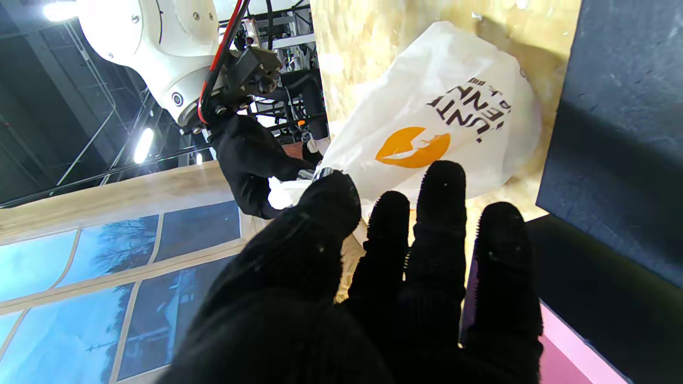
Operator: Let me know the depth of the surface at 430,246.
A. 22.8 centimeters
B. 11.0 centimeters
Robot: B.
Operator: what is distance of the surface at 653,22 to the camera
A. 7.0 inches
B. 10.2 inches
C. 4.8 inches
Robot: C.
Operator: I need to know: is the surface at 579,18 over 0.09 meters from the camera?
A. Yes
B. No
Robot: A.
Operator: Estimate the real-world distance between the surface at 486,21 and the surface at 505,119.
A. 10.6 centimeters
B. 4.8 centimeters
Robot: A.
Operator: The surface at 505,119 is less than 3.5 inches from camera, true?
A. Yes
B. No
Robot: B.
